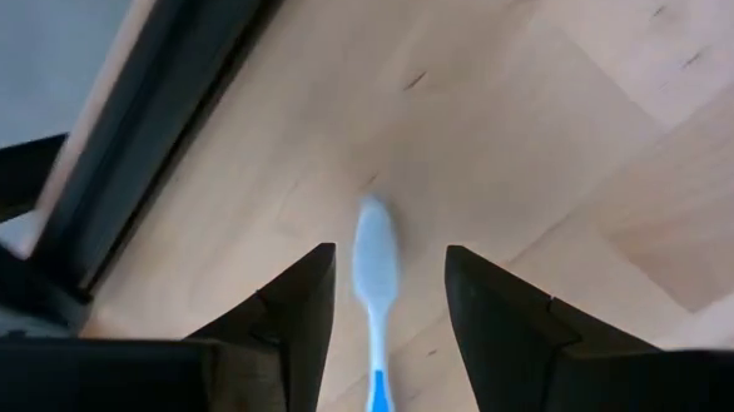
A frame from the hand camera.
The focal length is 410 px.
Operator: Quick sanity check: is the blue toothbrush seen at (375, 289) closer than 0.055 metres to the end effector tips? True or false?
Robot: True
